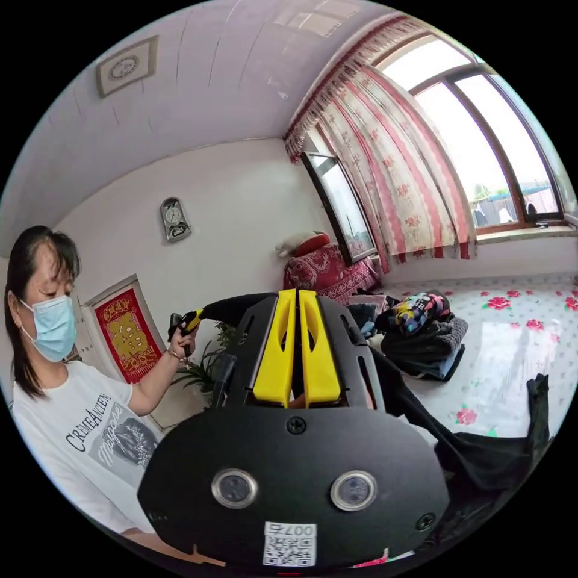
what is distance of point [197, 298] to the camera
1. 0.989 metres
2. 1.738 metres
2.
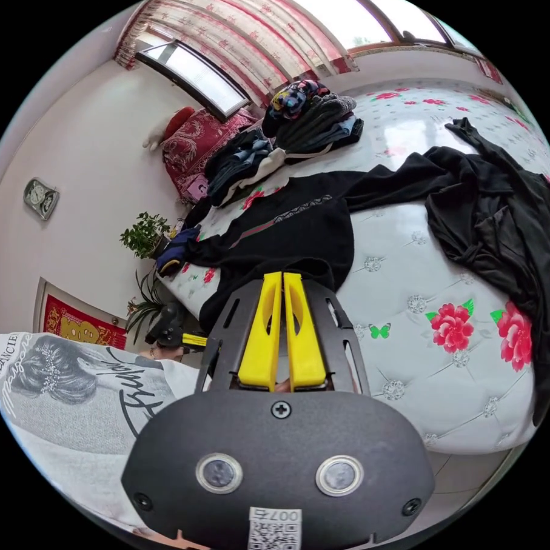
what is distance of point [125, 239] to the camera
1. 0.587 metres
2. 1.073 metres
2.
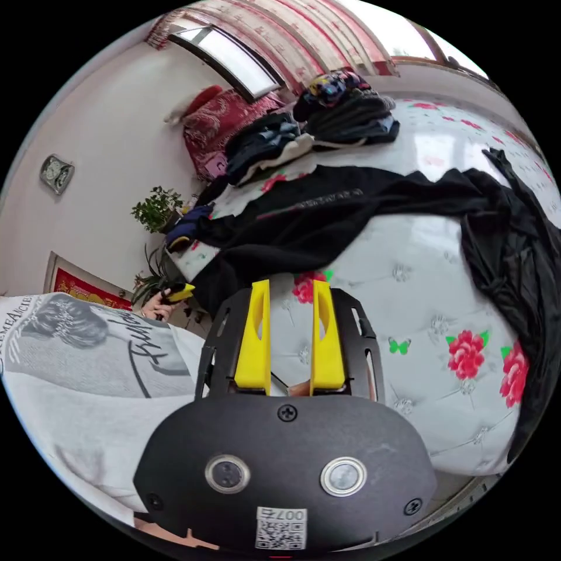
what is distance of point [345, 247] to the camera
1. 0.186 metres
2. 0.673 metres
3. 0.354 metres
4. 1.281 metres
3.
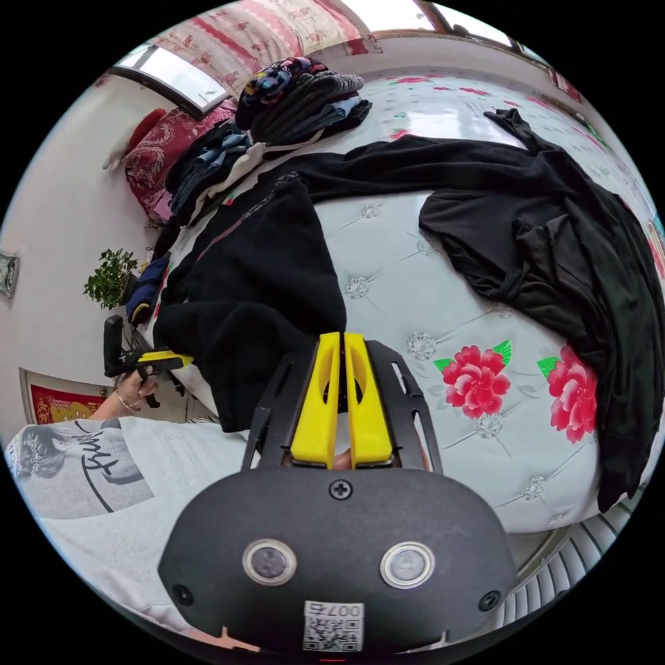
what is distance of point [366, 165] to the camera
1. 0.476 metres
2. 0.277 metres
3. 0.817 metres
2.
